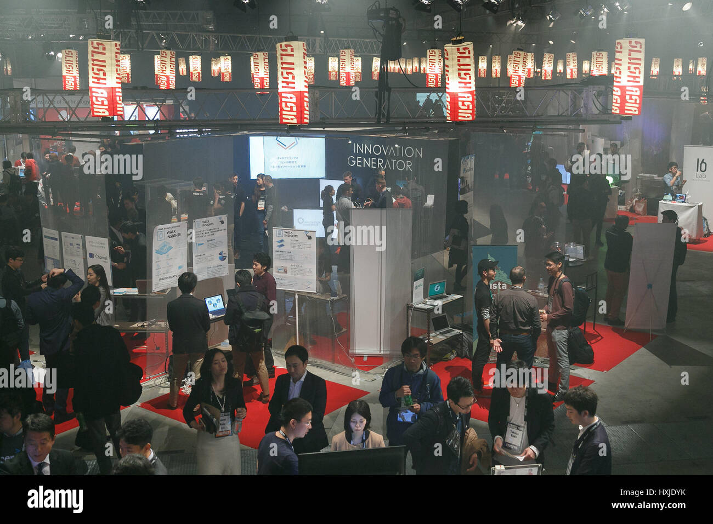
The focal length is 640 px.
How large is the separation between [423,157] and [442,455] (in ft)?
15.0

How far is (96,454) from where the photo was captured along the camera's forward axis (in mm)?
5172

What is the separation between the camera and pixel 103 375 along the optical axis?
16.4 feet

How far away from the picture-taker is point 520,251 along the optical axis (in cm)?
865

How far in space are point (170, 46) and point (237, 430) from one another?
1660 centimetres

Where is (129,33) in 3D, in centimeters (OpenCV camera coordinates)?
(-635, -640, 1800)

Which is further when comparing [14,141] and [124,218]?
[14,141]

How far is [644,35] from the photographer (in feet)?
78.9

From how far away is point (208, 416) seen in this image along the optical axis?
175 inches

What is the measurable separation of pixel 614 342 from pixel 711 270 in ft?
16.3

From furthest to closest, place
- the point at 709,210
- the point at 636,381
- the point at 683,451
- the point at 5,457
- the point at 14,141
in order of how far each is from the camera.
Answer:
the point at 14,141 → the point at 709,210 → the point at 636,381 → the point at 683,451 → the point at 5,457

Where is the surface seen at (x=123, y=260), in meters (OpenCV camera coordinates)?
(-2.99, -0.02, 8.25)

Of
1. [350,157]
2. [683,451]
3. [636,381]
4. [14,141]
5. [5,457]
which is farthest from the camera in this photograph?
[14,141]

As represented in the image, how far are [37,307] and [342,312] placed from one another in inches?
158

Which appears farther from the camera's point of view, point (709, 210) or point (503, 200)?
point (709, 210)

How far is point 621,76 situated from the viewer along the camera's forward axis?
10430mm

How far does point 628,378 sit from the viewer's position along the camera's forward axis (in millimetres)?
7449

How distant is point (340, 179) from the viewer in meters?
12.0

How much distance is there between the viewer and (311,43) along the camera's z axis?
19734 mm

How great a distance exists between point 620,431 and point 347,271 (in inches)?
153

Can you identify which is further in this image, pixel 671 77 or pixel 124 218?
pixel 671 77

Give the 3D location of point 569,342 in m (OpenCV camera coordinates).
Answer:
(2.30, 0.87, 6.95)

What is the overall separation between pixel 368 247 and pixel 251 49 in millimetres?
13866
